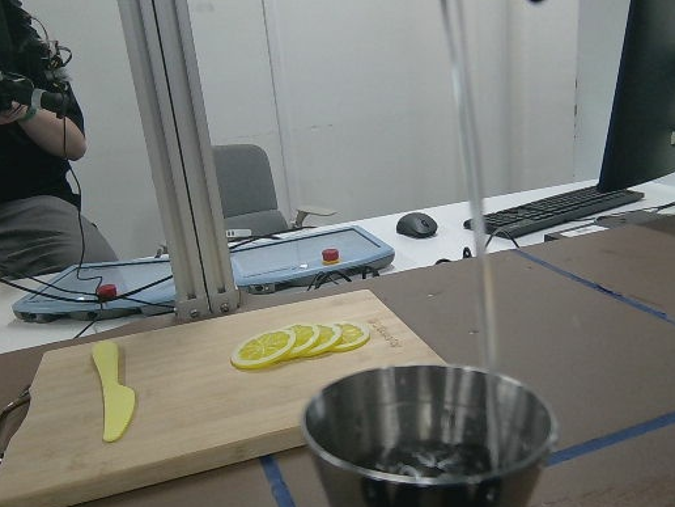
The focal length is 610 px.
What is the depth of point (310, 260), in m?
1.087
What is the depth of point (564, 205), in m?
1.371
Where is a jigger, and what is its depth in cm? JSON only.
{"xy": [431, 452], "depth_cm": 13.7}
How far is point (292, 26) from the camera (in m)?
2.434
